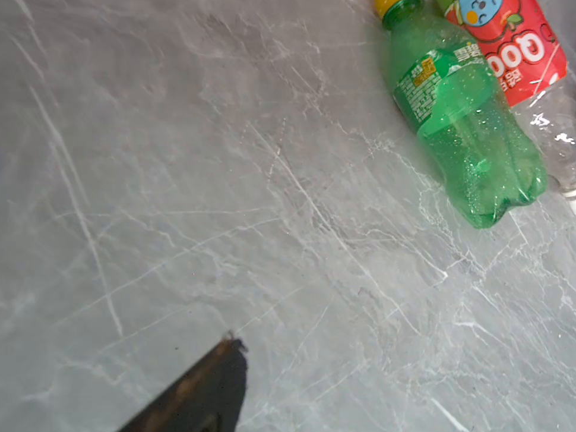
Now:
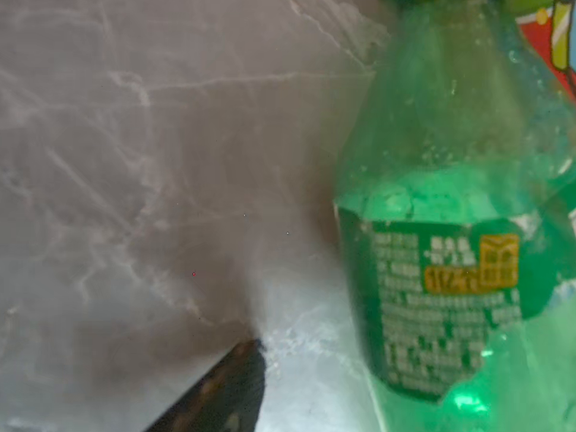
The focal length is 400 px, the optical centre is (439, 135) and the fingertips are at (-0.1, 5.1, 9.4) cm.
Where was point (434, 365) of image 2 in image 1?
[426, 106]
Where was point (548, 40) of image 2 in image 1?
[455, 15]
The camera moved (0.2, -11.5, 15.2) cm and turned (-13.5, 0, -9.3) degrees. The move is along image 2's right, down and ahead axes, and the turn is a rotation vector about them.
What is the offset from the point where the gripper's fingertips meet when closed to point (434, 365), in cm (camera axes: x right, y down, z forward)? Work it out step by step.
Same point in image 1: (426, 106)
Lens distortion: small
Without the rotation = (426, 106) rotated by (13.5, 0, 9.3) degrees = (438, 6)
Parallax in y = 6 - 365 = -359 px
Pixels from centre = 6 - 135 = -129 px
Depth = (focal length * move down - pixels from centre * move ahead) / parallax = (400 * (-11.5) - (-129) * 15.2) / (-359) = (-4600 - (-1960.8)) / (-359) = -2639.2 / (-359) = 7.4 cm
Right of the camera ~ -0.1 cm
Down from the camera ~ 4.0 cm
From the fingertips = (right, down, depth) - fingertips = (-0.1, 4.0, 7.4) - (-0.1, 5.1, 9.4) = (0.0, -1.1, -2.0) cm
Would closing now pinch that exact spot? no
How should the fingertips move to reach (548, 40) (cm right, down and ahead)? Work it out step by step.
Same point in image 1: (455, 15)
Lens distortion: small, but non-square pixels can throw off triangulation
Estimated depth ~ 9.6 cm
Right of the camera ~ 2.6 cm
Down from the camera ~ -2.1 cm
From the fingertips = (right, down, depth) - fingertips = (2.6, -2.1, 9.6) - (-0.1, 5.1, 9.4) = (2.7, -7.2, 0.2) cm
Would closing now pinch that exact spot? no
